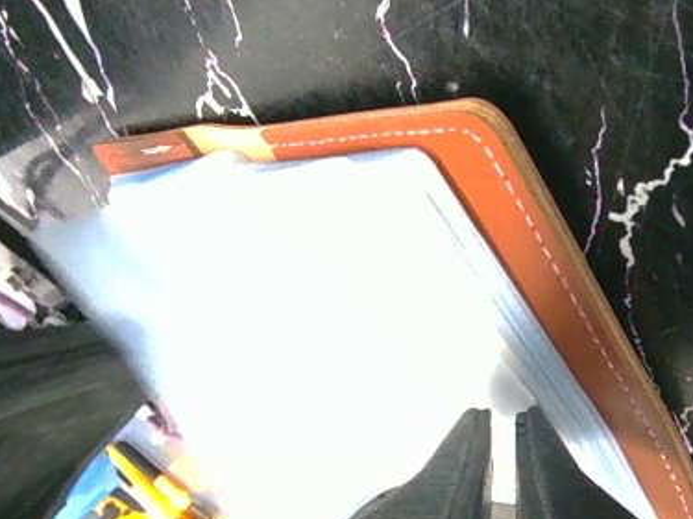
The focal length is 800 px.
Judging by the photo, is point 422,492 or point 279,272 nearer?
point 422,492

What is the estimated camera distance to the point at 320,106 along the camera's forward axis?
0.144 meters

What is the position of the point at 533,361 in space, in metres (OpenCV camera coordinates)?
(0.032, 0.018, 0.135)

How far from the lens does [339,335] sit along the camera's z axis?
0.186 m

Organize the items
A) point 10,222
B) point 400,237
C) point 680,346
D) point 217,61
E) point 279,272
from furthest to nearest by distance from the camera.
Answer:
point 10,222
point 279,272
point 217,61
point 400,237
point 680,346

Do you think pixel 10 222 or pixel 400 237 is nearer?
pixel 400 237

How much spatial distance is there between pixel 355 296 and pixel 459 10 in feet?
0.243

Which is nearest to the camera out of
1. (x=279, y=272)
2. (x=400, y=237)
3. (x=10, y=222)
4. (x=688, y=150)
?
(x=688, y=150)

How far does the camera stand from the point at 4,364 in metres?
0.165

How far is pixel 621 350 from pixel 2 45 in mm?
194

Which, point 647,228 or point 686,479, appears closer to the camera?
point 647,228

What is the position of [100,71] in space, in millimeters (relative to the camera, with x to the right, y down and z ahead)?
(-55, -43, 205)

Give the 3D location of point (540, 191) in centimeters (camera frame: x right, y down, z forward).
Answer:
(2.7, -1.0, 11.1)

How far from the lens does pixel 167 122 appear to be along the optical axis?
0.649 feet

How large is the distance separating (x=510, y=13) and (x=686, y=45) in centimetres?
2.4

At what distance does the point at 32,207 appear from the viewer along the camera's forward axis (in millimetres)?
361

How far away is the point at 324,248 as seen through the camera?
0.160 meters

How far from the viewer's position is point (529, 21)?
3.77 inches

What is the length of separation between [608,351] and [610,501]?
34 mm

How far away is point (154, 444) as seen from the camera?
0.653 metres

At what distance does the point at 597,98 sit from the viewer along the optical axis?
0.312ft

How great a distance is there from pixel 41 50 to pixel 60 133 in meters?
0.040

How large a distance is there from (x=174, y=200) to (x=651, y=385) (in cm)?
12.2
